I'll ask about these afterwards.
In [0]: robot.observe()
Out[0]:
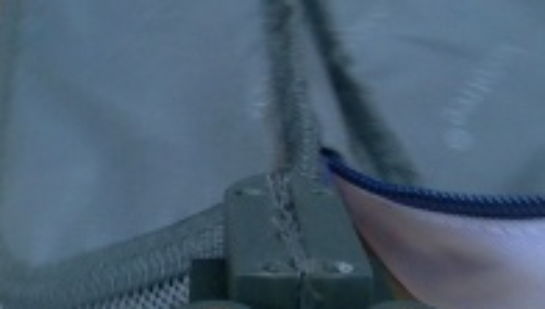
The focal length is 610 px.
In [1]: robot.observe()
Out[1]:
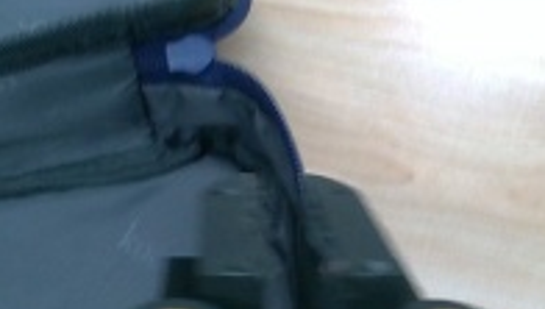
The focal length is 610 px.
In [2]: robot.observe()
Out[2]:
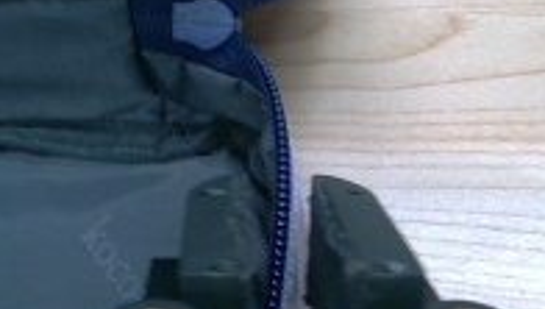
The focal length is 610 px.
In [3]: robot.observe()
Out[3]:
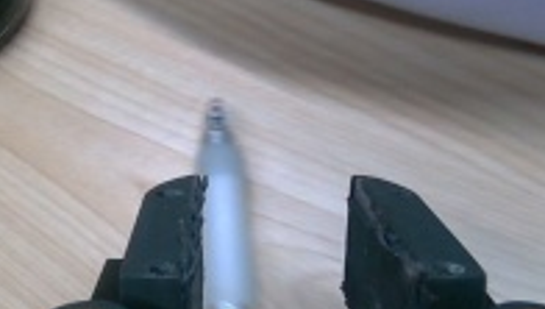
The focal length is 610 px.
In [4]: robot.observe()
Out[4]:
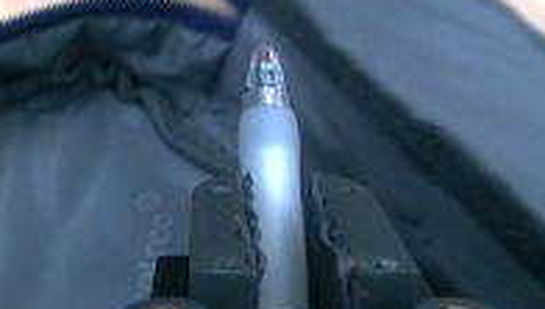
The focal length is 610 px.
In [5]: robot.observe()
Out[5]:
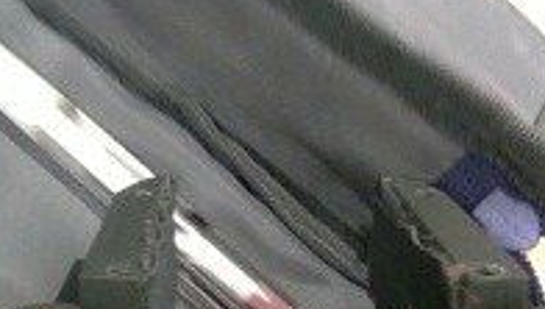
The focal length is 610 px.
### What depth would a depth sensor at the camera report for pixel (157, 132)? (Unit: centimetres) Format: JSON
{"answer_cm": 14.4}

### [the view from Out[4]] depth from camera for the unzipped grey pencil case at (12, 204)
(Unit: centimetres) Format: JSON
{"answer_cm": 14.5}

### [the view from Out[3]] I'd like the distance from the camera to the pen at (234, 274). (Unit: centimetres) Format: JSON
{"answer_cm": 13.3}

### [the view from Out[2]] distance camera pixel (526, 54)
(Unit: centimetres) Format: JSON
{"answer_cm": 15.3}

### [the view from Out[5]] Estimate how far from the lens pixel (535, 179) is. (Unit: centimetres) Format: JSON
{"answer_cm": 12.0}

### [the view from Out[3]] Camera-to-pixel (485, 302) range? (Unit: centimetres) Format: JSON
{"answer_cm": 7.2}

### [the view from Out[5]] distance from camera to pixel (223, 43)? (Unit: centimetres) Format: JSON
{"answer_cm": 13.7}

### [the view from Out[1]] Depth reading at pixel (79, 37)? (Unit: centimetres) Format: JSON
{"answer_cm": 18.2}

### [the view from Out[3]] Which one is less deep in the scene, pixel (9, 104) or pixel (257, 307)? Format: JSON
{"answer": "pixel (257, 307)"}

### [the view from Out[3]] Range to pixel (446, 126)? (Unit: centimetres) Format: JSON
{"answer_cm": 14.9}

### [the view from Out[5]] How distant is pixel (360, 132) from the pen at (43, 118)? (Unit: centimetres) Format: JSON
{"answer_cm": 7.1}

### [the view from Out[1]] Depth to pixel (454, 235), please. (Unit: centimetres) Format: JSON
{"answer_cm": 18.0}

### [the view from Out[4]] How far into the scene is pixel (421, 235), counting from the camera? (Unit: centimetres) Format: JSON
{"answer_cm": 14.2}

